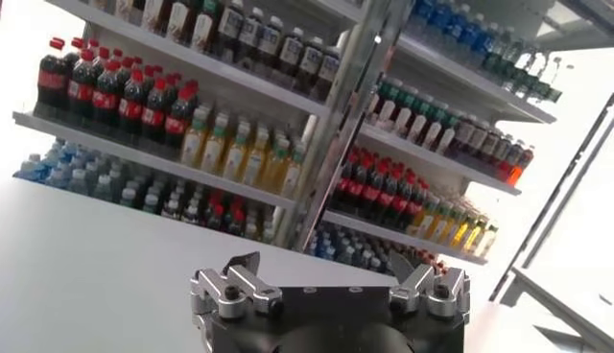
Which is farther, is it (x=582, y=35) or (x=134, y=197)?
(x=582, y=35)

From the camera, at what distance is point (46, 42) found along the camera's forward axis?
1.30 metres

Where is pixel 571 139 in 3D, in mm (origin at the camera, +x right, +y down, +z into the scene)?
(1450, -231, 1721)

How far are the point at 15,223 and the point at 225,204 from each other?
0.82 m

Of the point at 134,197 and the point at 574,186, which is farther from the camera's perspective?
the point at 574,186

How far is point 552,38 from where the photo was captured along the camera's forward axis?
1529mm

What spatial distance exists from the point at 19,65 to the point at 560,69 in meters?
2.29

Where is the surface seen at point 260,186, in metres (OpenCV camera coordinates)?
(-0.170, 0.018, 1.156)

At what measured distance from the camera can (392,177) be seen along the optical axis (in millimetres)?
1267

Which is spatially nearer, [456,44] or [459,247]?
[456,44]

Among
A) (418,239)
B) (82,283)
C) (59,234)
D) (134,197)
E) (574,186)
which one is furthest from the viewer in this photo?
(574,186)

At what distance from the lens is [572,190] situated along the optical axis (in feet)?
7.17

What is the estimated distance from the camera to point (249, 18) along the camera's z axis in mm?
1007

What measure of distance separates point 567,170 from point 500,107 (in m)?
0.40

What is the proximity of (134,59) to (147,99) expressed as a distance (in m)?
0.27

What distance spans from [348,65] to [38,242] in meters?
0.98

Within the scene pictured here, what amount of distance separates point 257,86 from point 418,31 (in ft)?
2.04

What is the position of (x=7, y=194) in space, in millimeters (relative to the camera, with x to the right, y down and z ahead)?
(-445, 18, 465)

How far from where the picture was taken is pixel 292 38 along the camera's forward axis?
1045mm

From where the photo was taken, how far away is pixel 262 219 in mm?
1325

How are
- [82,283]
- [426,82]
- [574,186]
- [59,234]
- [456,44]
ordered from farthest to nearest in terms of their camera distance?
[574,186] > [426,82] > [456,44] > [59,234] > [82,283]

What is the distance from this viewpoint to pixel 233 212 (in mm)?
1194

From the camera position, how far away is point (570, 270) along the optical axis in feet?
7.90
